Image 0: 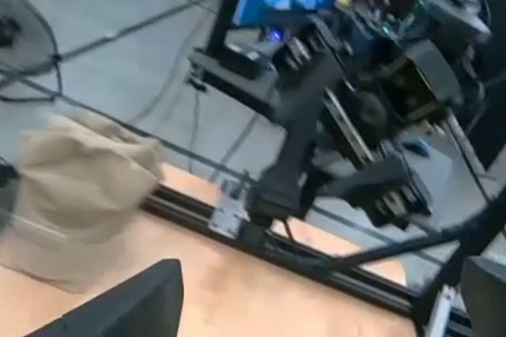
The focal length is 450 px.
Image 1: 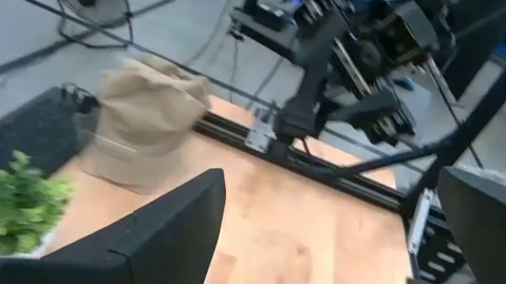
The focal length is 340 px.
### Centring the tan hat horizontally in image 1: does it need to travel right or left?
right

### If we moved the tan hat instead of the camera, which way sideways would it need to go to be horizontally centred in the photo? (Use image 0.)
right

